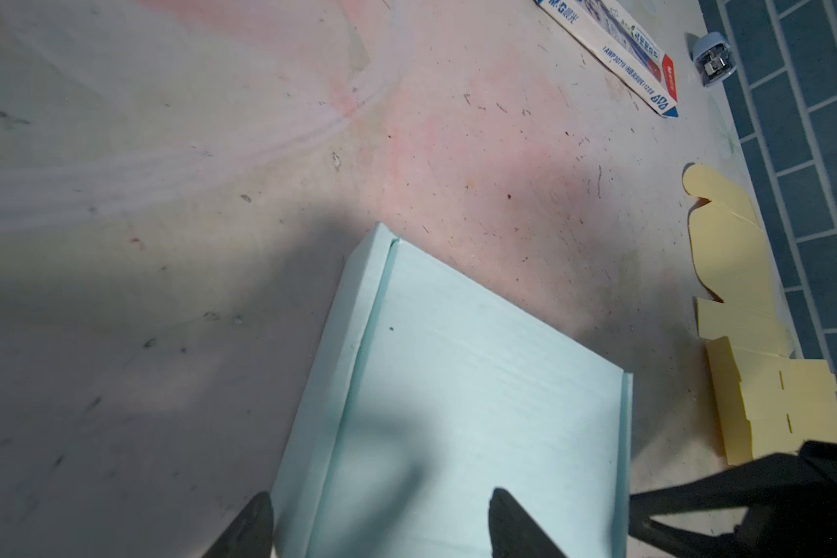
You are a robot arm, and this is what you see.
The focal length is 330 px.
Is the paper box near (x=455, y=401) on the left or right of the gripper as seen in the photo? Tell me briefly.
To reach the paper box near (x=455, y=401), the hand has to go right.
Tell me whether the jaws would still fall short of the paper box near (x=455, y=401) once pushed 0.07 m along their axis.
No.
